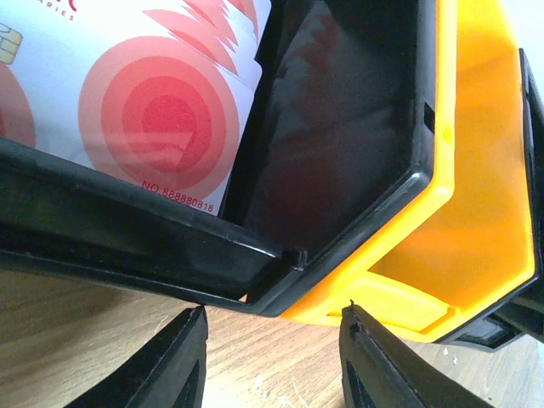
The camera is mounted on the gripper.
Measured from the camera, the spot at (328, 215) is 96 millimeters away.
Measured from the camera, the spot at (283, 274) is 94 millimeters away.
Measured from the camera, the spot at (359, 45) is 108 millimeters away.
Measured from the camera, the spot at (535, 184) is 173 millimeters away.
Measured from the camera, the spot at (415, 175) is 81 millimeters away.
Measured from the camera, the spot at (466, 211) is 182 millimeters away.
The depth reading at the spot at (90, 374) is 97 millimeters.
